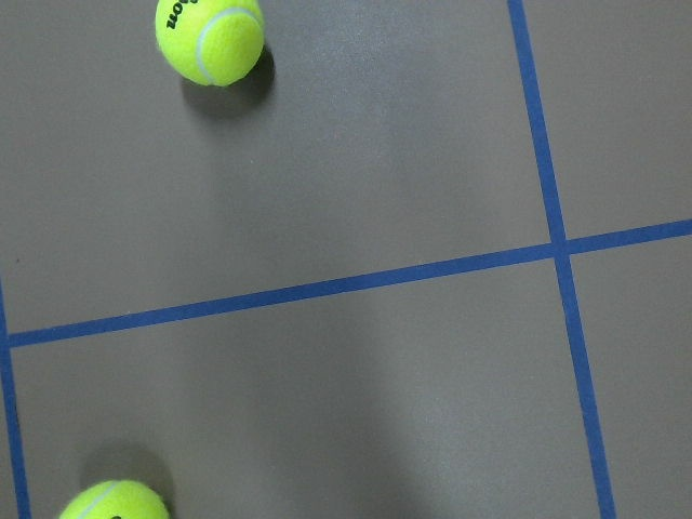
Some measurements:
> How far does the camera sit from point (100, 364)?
36.1 centimeters
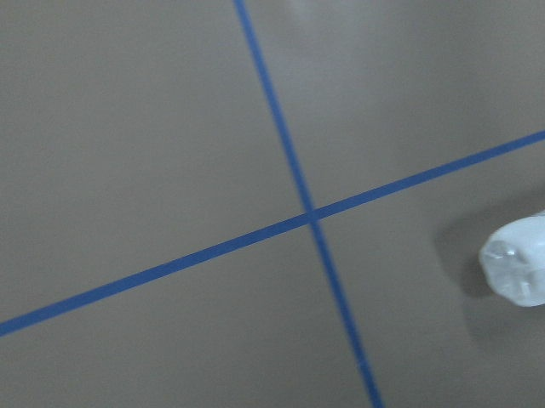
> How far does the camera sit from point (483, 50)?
43.2 centimeters
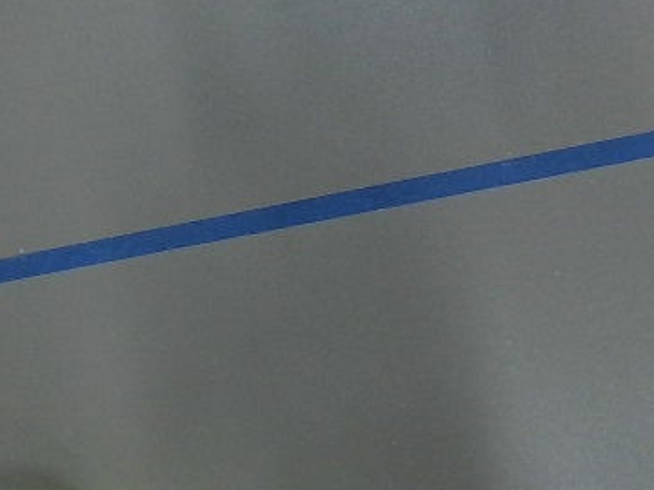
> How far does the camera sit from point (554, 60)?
32.9 centimeters
